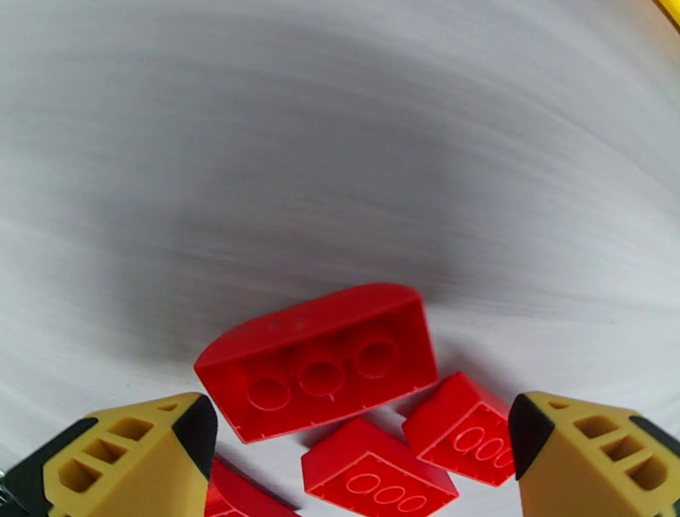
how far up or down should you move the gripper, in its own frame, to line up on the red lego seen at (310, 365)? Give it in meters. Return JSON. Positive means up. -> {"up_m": 0.018}
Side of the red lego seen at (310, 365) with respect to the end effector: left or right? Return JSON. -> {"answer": "left"}
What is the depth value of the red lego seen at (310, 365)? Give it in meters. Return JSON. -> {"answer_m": 0.089}
